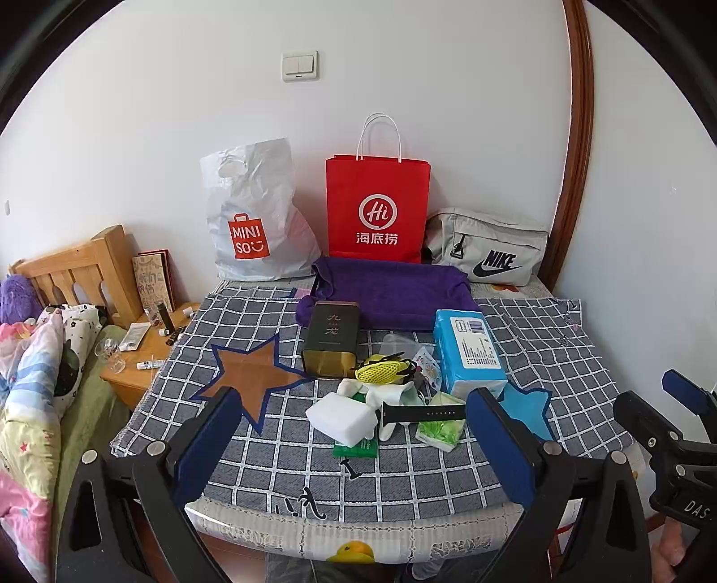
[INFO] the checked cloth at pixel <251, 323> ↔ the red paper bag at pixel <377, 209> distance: 359 mm
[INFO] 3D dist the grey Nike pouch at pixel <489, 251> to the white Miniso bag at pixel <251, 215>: 547 mm
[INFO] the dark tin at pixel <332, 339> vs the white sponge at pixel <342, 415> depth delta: 90 mm
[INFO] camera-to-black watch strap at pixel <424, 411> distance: 334 mm
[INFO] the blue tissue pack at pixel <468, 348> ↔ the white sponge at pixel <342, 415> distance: 217 mm
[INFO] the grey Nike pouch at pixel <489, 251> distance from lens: 608 mm
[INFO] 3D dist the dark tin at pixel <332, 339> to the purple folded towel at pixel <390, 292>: 246 mm
